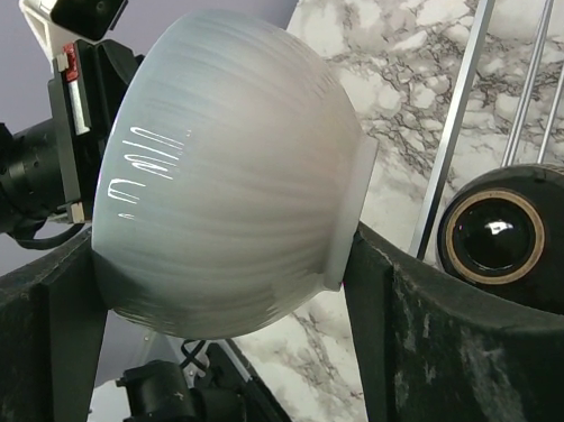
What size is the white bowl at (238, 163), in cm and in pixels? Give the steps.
Physical size ≈ 9.3 cm
Edges: (189, 336), (276, 28)
Size in the image = √((276 - 189)² + (336 - 28)²) = 320 px
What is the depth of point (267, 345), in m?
0.52
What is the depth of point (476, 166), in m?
0.37
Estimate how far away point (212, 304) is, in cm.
11.5
